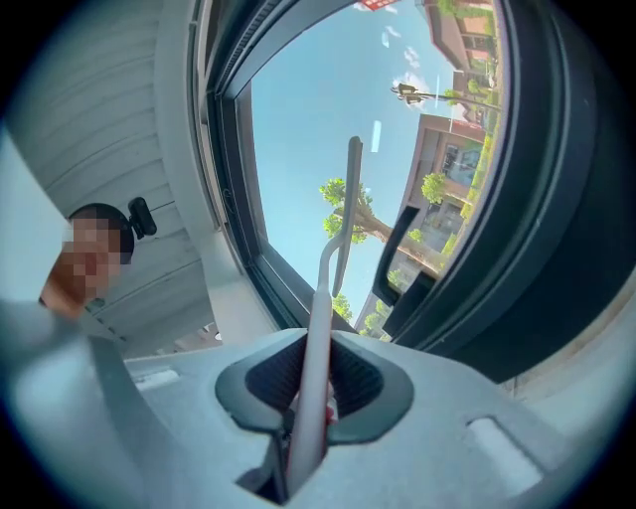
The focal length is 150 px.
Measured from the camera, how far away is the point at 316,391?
0.226 feet

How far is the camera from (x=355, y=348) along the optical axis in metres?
0.075

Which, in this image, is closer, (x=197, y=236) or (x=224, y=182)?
(x=224, y=182)

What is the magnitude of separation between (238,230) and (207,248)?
1.896ft

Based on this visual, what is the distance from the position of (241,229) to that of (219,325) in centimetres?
43.4

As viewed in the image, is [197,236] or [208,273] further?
[197,236]

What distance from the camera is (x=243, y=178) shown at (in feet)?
1.766

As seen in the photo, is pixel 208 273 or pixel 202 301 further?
pixel 202 301

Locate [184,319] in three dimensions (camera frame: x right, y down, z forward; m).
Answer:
(-1.790, 0.833, 1.506)

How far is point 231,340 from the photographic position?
0.498 m

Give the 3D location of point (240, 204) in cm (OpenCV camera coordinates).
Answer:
(-32.7, -21.9, 56.8)

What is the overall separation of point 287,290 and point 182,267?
5.062 feet

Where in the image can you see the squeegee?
(327, 288)

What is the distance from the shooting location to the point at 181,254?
125.3cm

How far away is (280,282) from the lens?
0.652 metres

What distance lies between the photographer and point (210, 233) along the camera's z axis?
3.718 feet

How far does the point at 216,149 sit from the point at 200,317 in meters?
2.054

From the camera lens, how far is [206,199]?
3.224ft
